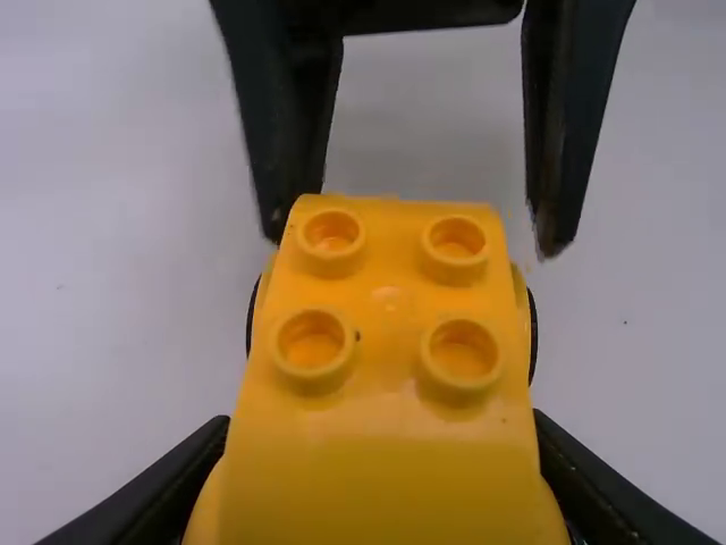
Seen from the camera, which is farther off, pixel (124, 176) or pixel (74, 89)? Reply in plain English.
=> Of pixel (124, 176) and pixel (74, 89), the one sitting further away is pixel (74, 89).
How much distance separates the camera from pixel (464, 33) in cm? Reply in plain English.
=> The picture puts pixel (464, 33) at a depth of 23.2 cm.
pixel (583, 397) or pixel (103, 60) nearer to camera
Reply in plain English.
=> Between pixel (583, 397) and pixel (103, 60), the lens is nearest to pixel (583, 397).
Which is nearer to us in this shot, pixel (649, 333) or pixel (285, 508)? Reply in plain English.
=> When pixel (649, 333) and pixel (285, 508) are compared by distance to the camera, the closer is pixel (285, 508).
